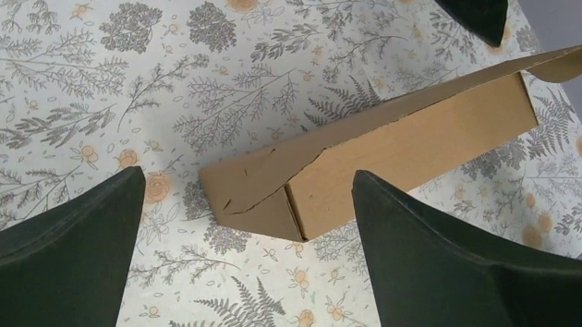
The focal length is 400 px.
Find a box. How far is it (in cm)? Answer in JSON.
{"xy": [279, 188], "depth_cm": 25.3}
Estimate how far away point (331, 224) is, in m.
0.258
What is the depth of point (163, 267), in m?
0.385
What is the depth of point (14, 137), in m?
0.365
